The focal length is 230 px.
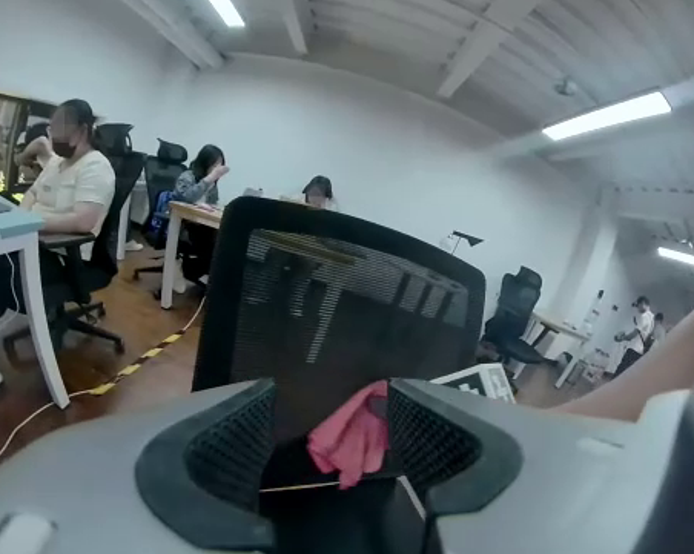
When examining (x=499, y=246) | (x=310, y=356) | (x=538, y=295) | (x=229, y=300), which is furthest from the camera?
(x=499, y=246)

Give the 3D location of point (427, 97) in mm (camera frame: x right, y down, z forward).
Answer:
(949, -2038, 2186)

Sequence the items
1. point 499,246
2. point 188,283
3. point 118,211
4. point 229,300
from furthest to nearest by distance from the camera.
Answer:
point 499,246
point 188,283
point 118,211
point 229,300

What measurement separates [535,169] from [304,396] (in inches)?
142.34

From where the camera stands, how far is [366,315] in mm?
351

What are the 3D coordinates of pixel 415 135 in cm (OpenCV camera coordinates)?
(79.3, -159.4, 234.5)

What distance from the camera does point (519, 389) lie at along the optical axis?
1.96m

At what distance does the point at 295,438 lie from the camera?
0.30 meters

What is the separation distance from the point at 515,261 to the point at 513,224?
493 mm

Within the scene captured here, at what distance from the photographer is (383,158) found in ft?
7.95

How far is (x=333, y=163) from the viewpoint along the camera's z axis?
2438mm

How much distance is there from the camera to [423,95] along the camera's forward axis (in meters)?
2.18

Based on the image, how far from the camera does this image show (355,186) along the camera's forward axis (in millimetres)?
2512

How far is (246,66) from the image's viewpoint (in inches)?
81.68

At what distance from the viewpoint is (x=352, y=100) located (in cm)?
223.4

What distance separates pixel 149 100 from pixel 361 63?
9.284ft

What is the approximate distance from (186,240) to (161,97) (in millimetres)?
2661

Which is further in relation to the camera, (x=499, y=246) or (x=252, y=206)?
(x=499, y=246)

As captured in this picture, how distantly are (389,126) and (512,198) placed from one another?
1.76 metres

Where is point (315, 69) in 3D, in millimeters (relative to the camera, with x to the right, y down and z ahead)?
(-325, -2405, 2120)

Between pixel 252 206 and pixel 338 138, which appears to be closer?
pixel 252 206

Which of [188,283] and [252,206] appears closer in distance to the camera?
[252,206]

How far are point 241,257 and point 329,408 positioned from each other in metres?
0.25
